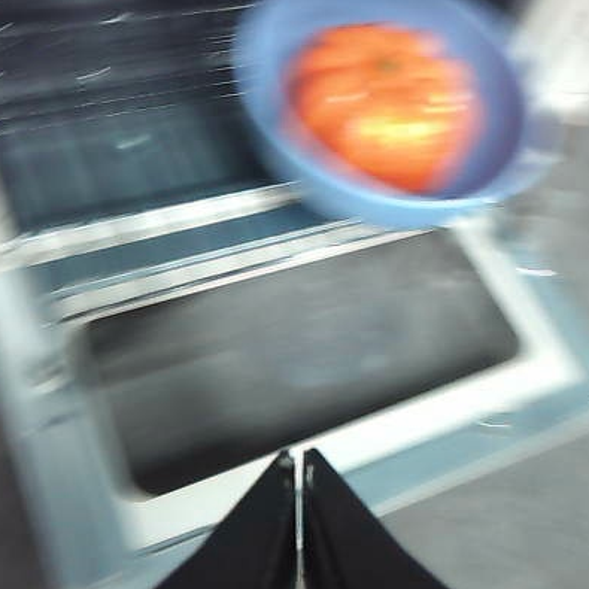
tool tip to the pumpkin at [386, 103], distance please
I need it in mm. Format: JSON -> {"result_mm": 221}
